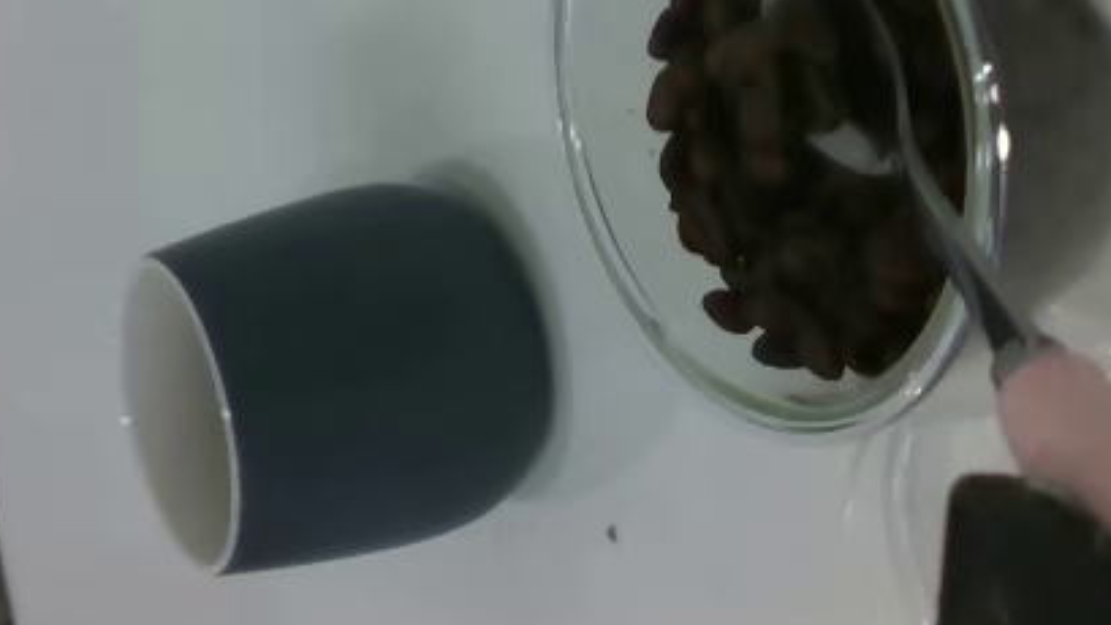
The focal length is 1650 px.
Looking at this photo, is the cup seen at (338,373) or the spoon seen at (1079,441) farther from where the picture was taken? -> cup
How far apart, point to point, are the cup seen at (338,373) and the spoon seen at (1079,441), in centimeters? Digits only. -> 26.0
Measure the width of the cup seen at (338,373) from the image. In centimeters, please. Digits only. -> 11.0
